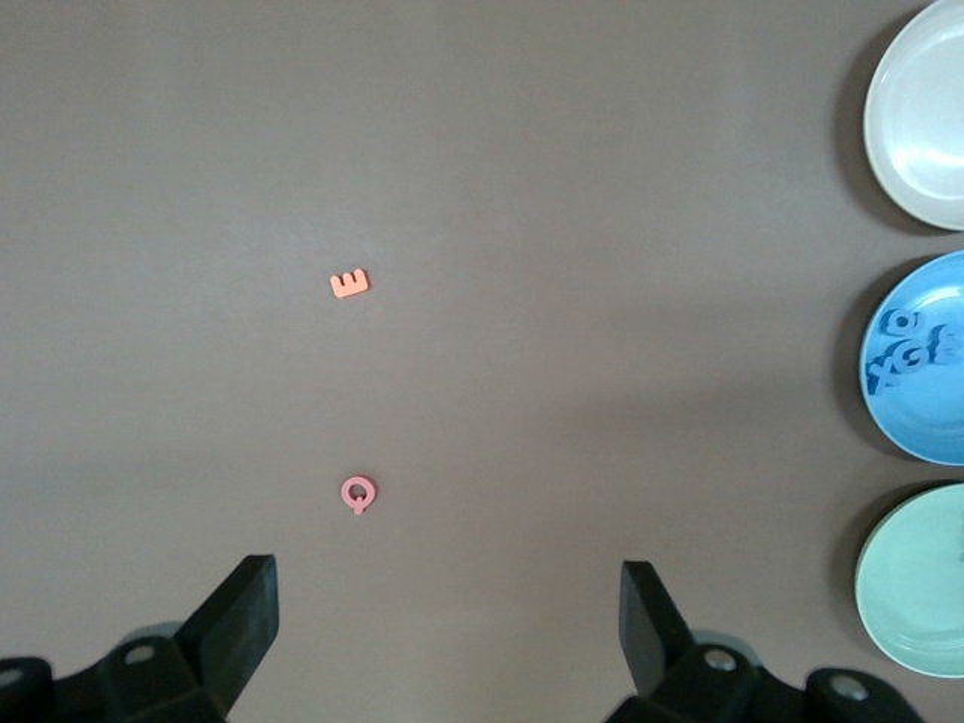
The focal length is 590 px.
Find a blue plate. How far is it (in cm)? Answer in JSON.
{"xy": [912, 354], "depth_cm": 53.2}
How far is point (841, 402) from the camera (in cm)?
55.3
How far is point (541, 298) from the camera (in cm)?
54.5
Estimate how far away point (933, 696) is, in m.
0.59
